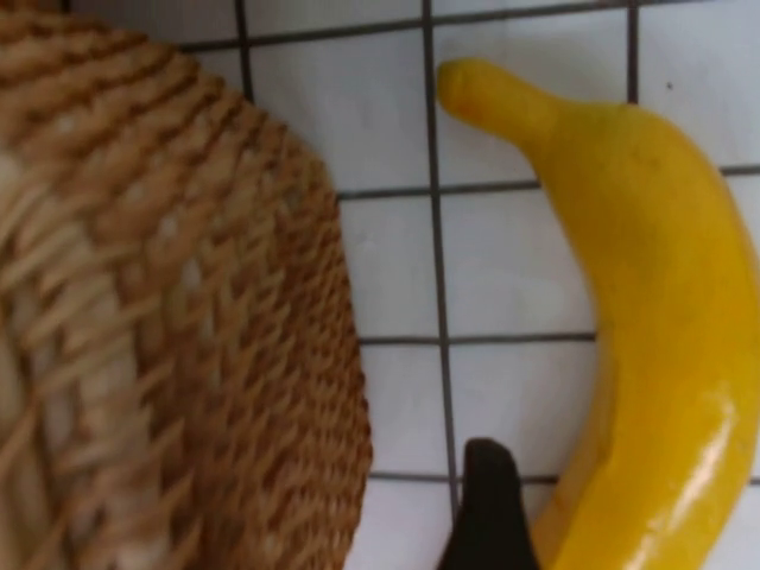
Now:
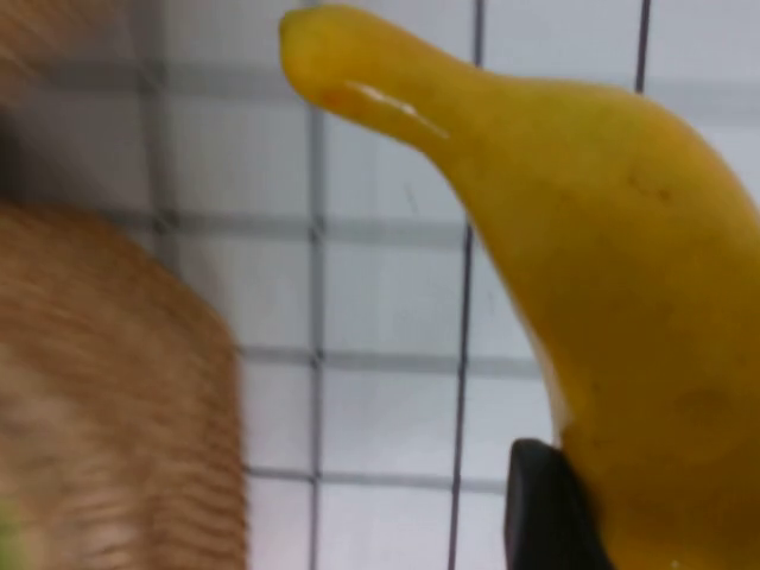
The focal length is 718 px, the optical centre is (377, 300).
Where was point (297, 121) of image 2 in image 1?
out of view
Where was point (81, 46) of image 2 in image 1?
out of view
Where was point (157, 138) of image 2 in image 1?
out of view
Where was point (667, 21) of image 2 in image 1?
out of view
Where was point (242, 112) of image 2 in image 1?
out of view
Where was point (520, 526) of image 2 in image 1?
on the gripper
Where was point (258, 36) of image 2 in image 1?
out of view
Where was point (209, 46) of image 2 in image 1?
out of view
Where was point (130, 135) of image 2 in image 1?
out of view
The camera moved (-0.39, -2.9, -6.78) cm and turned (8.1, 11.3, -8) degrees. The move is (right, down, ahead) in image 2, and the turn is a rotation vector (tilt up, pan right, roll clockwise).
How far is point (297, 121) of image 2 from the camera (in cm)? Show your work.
Same point in image 1: out of view, so can't triangulate
Depth: about 26.0 cm
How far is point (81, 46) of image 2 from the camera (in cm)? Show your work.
Same point in image 1: out of view, so can't triangulate
Depth: about 25.7 cm
